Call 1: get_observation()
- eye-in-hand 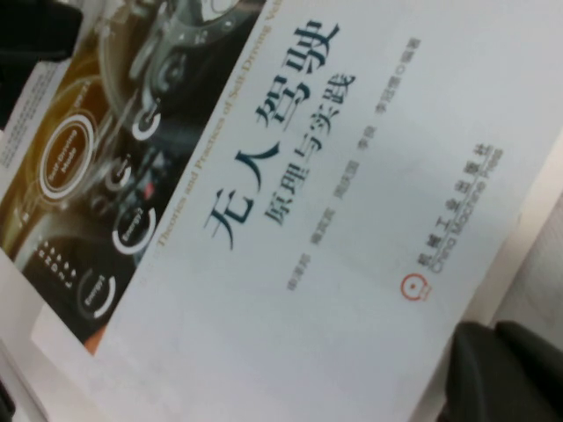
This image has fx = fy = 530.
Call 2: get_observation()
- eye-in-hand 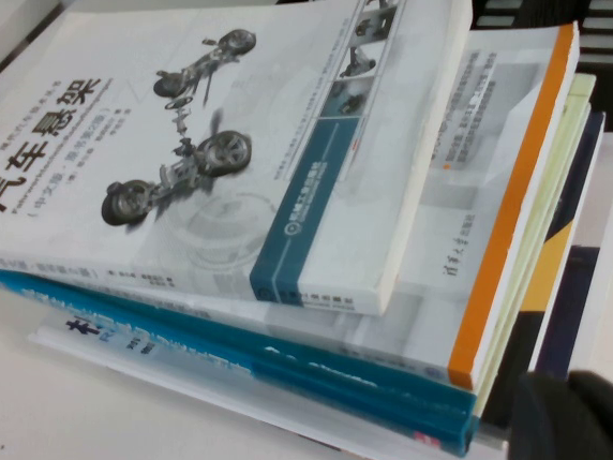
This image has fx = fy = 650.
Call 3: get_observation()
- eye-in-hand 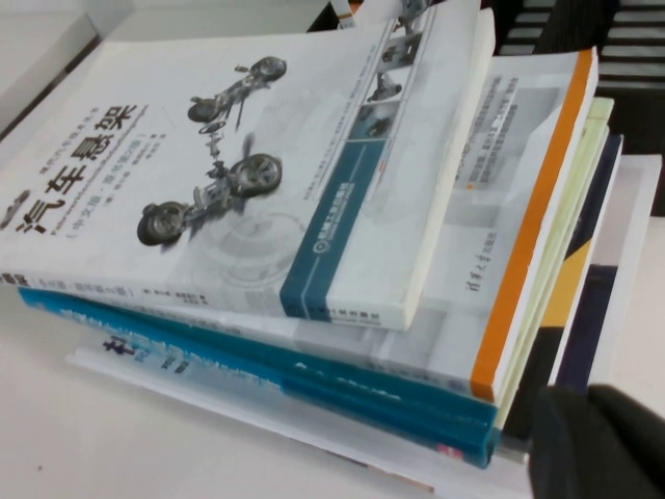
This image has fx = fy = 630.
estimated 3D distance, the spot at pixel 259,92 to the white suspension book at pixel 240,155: 2.2 in
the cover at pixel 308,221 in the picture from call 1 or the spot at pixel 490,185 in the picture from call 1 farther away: The cover at pixel 308,221 in the picture from call 1
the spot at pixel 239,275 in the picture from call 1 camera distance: 5.7 in
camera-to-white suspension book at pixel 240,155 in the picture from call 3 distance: 12.6 in
